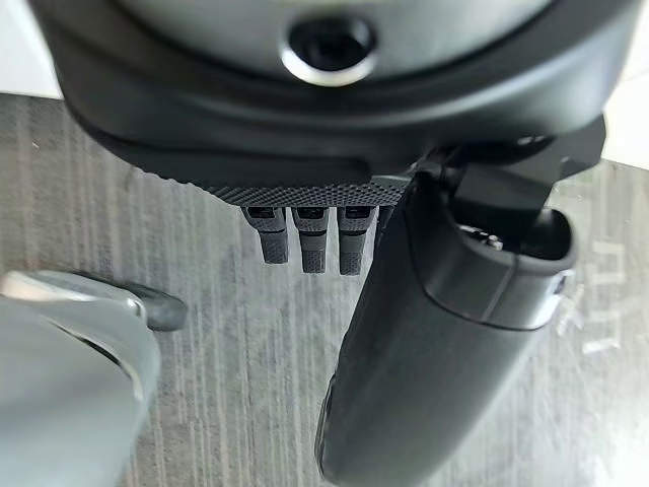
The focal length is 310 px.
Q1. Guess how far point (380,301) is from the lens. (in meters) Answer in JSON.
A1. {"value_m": 0.067}

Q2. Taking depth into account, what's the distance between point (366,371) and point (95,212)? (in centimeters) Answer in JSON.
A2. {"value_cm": 58.1}

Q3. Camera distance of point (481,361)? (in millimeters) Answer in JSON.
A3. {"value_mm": 64}

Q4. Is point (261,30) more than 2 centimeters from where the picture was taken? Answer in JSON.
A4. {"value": true}

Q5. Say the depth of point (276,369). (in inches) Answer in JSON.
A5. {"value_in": 24.2}

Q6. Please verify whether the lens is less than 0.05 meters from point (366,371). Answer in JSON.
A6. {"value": false}

